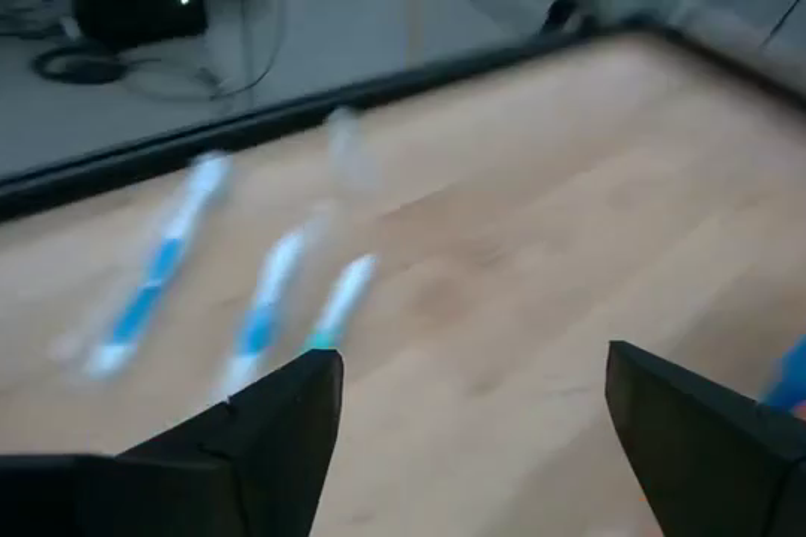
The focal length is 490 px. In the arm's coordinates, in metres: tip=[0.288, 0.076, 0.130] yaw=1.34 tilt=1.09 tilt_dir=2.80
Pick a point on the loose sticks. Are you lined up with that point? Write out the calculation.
Loose sticks: at (269, 299)
Where the gripper would land if lowered straight down: (386, 529)
Error right in the image: about -0.077 m
Error up in the image: about 0.121 m
Image right, in the arm's axes = (cos(yaw), sin(yaw)) = (cos(1.34), sin(1.34)) = (0.229, 0.973)
Image up, in the arm's axes = (-sin(yaw), cos(yaw)) = (-0.973, 0.229)
Move = error right * image right + error up * image up = -0.077 * (0.229, 0.973) + 0.121 * (-0.973, 0.229) = (-0.135, -0.047) m
Target = tip + move = (0.288, 0.076) + (-0.135, -0.047) = (0.153, 0.029) m
Length of the move = sqrt((-0.135)^2 + (-0.047)^2) = 0.143 m
Lined up (within 0.02 m)? 0.143 >= 0.02, so no
